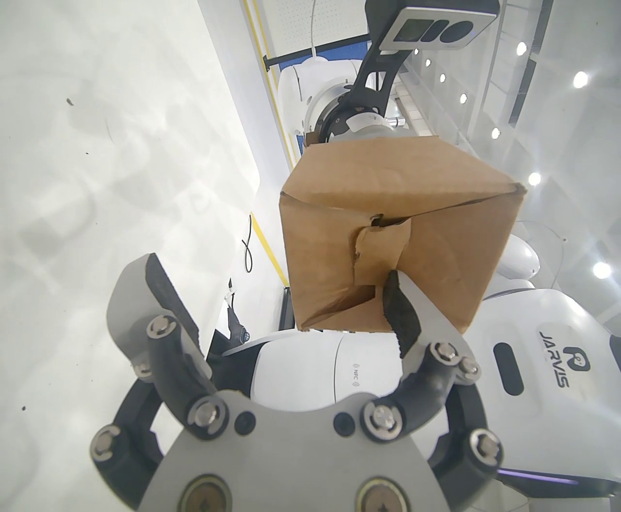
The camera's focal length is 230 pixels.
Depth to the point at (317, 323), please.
0.122 m, roughly.

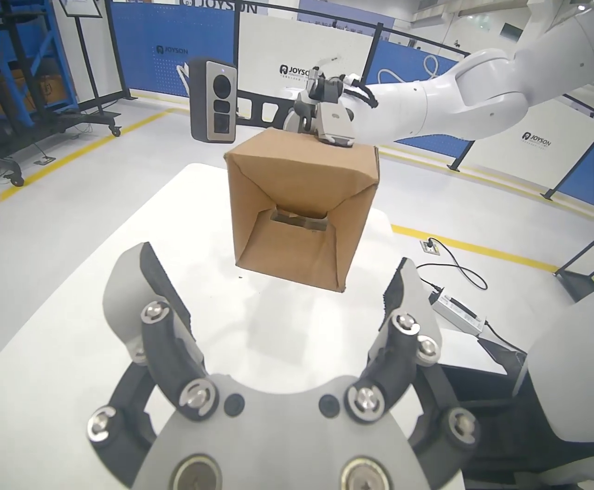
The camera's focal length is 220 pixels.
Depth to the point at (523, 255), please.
1.634 m, roughly.

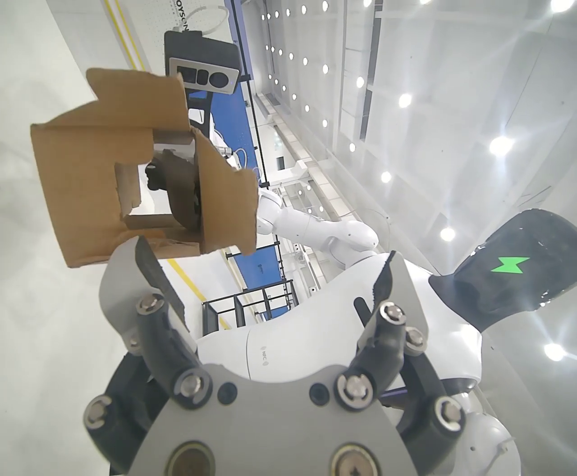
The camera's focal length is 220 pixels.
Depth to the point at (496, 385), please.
3.239 m, roughly.

